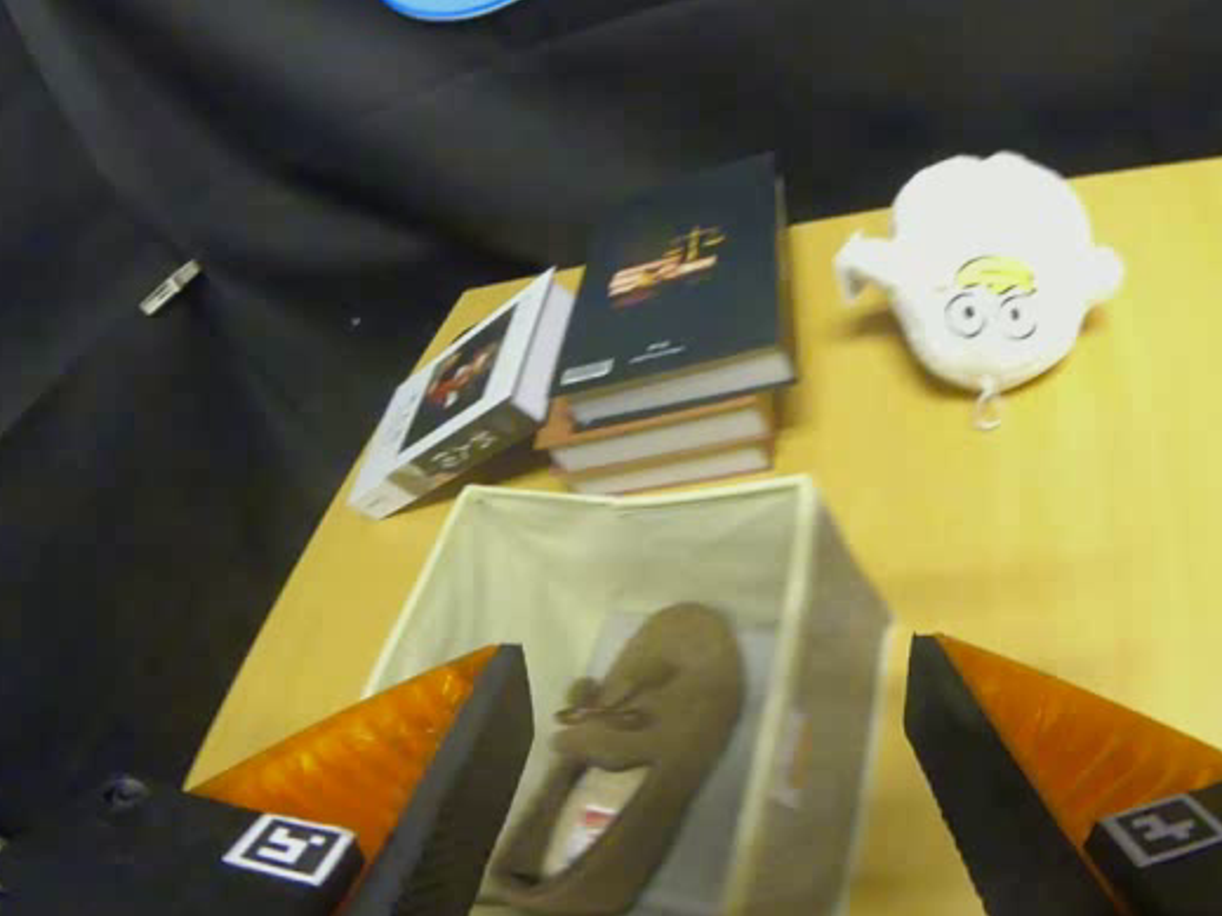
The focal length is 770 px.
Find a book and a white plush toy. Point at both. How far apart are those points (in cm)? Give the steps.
Book: at (683, 314), depth ≈ 51.6 cm
White plush toy: at (997, 274), depth ≈ 47.0 cm
Gap in the image plane ≈ 20.3 cm
Depth gap = 51.6 − 47.0 = 4.6 cm
Straight-line distance = √(gap in the image plane² + depth gap²) = √(20.3² + 4.6²) = 20.8 cm
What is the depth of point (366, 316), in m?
1.003
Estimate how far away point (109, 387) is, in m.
0.800
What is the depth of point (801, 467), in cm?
52.8
